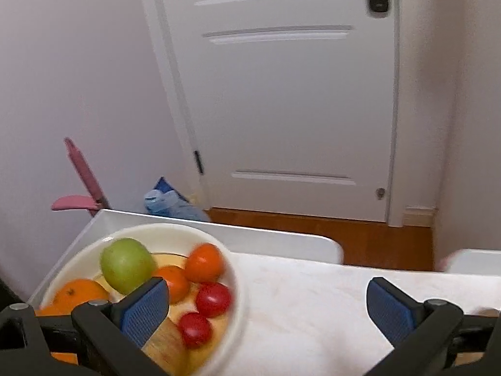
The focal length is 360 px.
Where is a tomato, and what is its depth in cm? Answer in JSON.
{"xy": [212, 300], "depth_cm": 29.2}
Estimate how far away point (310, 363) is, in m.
0.267
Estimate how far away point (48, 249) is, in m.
0.822
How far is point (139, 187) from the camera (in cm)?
120.9
